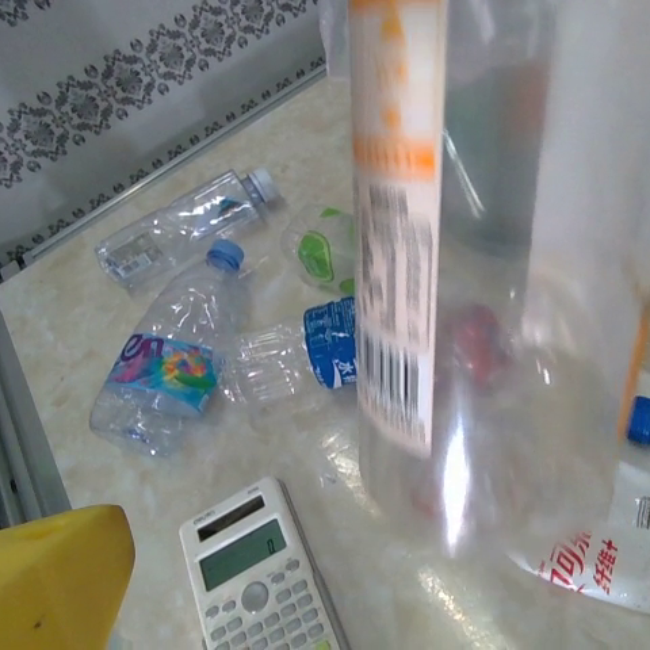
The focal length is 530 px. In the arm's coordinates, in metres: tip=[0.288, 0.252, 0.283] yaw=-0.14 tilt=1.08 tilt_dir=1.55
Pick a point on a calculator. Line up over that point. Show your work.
Calculator: at (262, 596)
Spot straight below the gripper: below the picture
Offset right in the picture ≈ -0.138 m
Offset up in the picture ≈ 0.031 m
Picture right, in the arm's axes = (cos(yaw), sin(yaw)) = (cos(-0.14), sin(-0.14)) = (0.990, -0.140)
Picture up, in the arm's axes = (-sin(yaw), cos(yaw)) = (0.140, 0.990)
Move = offset right × picture right + offset up × picture up = -0.138 × (0.990, -0.140) + 0.031 × (0.140, 0.990) = (-0.132, 0.050) m
Target = tip + move = (0.288, 0.252) + (-0.132, 0.050) = (0.156, 0.302) m
Length of the move = √((-0.132)² + 0.050²) = 0.141 m
Lined up already (within 0.02 m)? 0.141 ≥ 0.02, so no
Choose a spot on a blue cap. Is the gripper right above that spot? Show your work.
Blue cap: at (225, 256)
Spot straight below the gripper: below the picture
Offset right in the picture ≈ -0.200 m
Offset up in the picture ≈ 0.309 m
Picture right, in the arm's axes = (cos(yaw), sin(yaw)) = (cos(-0.14), sin(-0.14)) = (0.990, -0.140)
Picture up, in the arm's axes = (-sin(yaw), cos(yaw)) = (0.140, 0.990)
Move = offset right × picture right + offset up × picture up = -0.200 × (0.990, -0.140) + 0.309 × (0.140, 0.990) = (-0.155, 0.334) m
Target = tip + move = (0.288, 0.252) + (-0.155, 0.334) = (0.133, 0.586) m
Length of the move = √((-0.155)² + 0.334²) = 0.368 m
Lined up (within 0.02 m)? 0.368 ≥ 0.02, so no
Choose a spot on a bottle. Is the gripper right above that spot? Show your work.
Bottle: at (163, 379)
Spot straight below the gripper: below the picture
Offset right in the picture ≈ -0.222 m
Offset up in the picture ≈ 0.178 m
Picture right, in the arm's axes = (cos(yaw), sin(yaw)) = (cos(-0.14), sin(-0.14)) = (0.990, -0.140)
Picture up, in the arm's axes = (-sin(yaw), cos(yaw)) = (0.140, 0.990)
Move = offset right × picture right + offset up × picture up = -0.222 × (0.990, -0.140) + 0.178 × (0.140, 0.990) = (-0.195, 0.207) m
Target = tip + move = (0.288, 0.252) + (-0.195, 0.207) = (0.093, 0.459) m
Length of the move = √((-0.195)² + 0.207²) = 0.284 m
Lined up (within 0.02 m)? 0.284 ≥ 0.02, so no
